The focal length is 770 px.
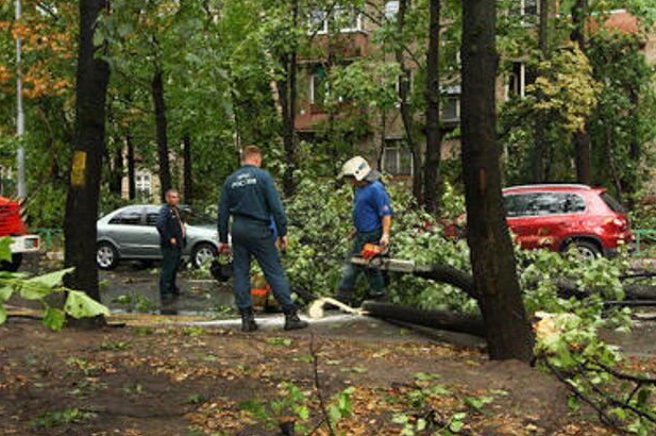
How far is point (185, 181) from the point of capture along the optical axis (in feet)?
98.0

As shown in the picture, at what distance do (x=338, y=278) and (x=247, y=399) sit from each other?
505 cm

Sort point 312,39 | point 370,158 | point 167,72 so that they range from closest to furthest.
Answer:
point 167,72
point 312,39
point 370,158

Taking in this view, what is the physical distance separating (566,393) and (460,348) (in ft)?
6.10

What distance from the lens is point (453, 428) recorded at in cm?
302

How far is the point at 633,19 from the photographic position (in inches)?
1150

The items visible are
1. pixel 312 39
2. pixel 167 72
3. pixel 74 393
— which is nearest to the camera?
pixel 74 393

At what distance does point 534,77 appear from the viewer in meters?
21.6

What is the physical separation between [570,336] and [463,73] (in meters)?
3.01

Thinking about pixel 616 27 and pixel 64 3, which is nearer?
pixel 64 3

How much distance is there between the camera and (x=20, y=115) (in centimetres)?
2265

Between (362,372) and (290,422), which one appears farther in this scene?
(362,372)

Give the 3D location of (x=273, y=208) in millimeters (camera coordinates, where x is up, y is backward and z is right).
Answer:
(96, -8161, -572)

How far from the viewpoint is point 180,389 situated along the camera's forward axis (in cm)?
551

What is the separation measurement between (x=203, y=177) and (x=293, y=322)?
26467mm

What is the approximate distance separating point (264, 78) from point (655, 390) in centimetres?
1967

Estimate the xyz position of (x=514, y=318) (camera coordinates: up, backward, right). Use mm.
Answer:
(-782, -6029, 1449)

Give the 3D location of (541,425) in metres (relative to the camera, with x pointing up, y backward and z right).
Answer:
(-1.26, -4.70, 1.29)

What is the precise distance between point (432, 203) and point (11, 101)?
591 inches

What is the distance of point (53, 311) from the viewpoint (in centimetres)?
222

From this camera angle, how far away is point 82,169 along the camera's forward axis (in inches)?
296

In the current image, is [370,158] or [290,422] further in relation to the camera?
[370,158]

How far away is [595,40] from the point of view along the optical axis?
23.8 m
